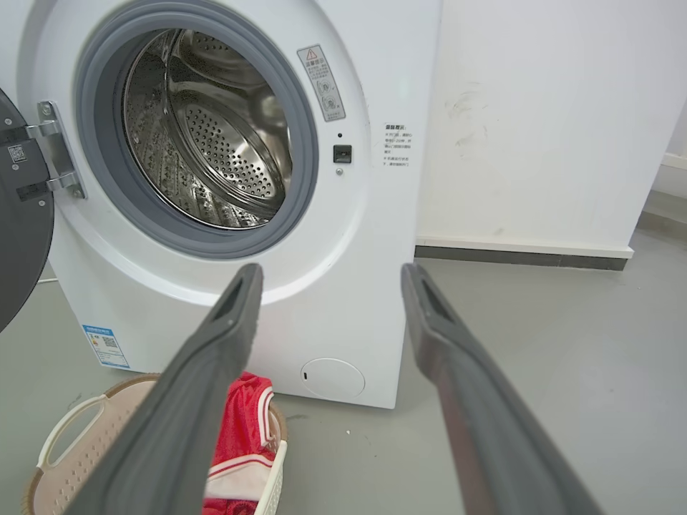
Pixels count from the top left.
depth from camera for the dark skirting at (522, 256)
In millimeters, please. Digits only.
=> 1089
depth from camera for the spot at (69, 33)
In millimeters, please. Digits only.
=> 406
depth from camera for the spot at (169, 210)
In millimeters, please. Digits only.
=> 584
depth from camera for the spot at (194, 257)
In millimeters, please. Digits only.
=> 549
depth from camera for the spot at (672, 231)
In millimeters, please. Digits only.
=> 1223
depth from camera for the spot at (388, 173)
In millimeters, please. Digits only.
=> 418
